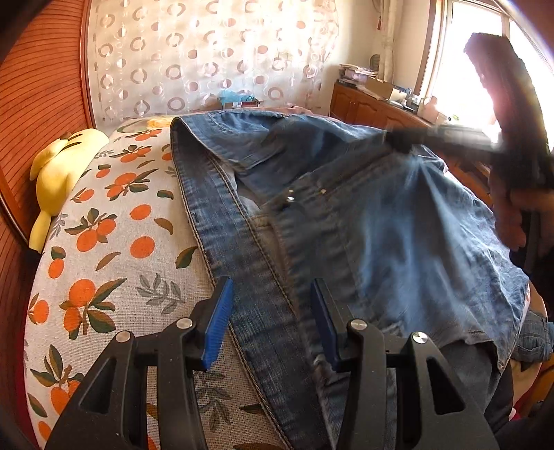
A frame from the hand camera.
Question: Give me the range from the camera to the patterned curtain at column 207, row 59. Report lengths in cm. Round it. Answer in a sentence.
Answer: The camera sees the patterned curtain at column 207, row 59 at a depth of 127 centimeters.

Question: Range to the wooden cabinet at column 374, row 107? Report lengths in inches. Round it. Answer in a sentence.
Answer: The estimated depth of the wooden cabinet at column 374, row 107 from the camera is 55 inches.

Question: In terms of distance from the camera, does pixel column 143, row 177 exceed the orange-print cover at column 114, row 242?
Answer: yep

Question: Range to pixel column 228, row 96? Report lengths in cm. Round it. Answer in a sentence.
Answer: Relative to the camera, pixel column 228, row 96 sits at a depth of 153 centimeters.

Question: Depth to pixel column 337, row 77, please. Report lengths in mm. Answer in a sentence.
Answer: Along the camera's viewing axis, pixel column 337, row 77 is 1674 millimeters out.

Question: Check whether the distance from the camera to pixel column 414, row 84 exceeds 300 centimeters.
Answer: nope

